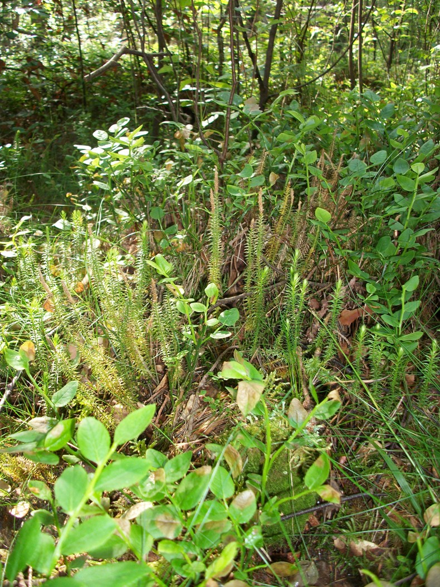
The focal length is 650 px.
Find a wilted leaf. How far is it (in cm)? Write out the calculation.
Position in the image: (317, 472)
Opposite edges: (308, 488), (327, 455)
Size in the image = sqrt((327 - 308)^2 + (488 - 455)^2) = 38 px
Real size: about 1.9 cm
Depth = focal length * real size / size in the image = 650 * 1.9 / 38 = 32.5 cm
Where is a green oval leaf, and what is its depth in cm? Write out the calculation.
Position in the image: (71, 488)
Opposite edges: (65, 511), (77, 465)
Size in the image = sqrt((77 - 65)^2 + (511 - 465)^2) = 48 px
Real size: about 2.1 cm
Depth = focal length * real size / size in the image = 650 * 2.1 / 48 = 28.4 cm
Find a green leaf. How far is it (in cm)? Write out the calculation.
Position in the image: (24, 548)
Opposite edges: (9, 580), (37, 518)
Size in the image = sqrt((37 - 9)^2 + (580 - 518)^2) = 68 px
Real size: about 3.1 cm
Depth = focal length * real size / size in the image = 650 * 3.1 / 68 = 29.6 cm
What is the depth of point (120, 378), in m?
0.429
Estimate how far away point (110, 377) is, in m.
0.422
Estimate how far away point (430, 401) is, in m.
0.422
